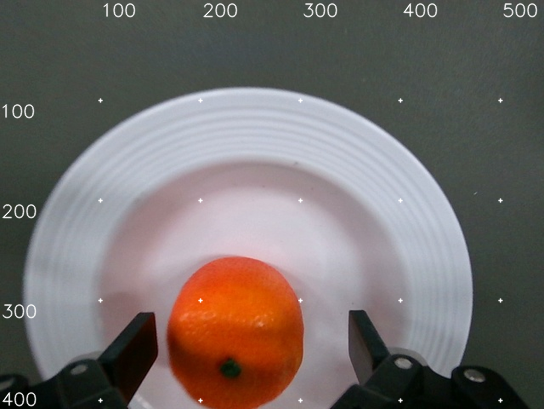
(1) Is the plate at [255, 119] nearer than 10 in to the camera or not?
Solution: Yep
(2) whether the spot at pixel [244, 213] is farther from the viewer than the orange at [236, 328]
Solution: Yep
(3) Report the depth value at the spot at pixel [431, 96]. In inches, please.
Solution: 6.7 in
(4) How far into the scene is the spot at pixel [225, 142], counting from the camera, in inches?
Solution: 6.2 in
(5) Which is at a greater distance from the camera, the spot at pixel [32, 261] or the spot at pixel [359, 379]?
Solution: The spot at pixel [32, 261]
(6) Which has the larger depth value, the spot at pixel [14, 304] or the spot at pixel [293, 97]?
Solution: The spot at pixel [14, 304]
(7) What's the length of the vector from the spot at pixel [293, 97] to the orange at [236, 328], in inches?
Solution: 4.1 in
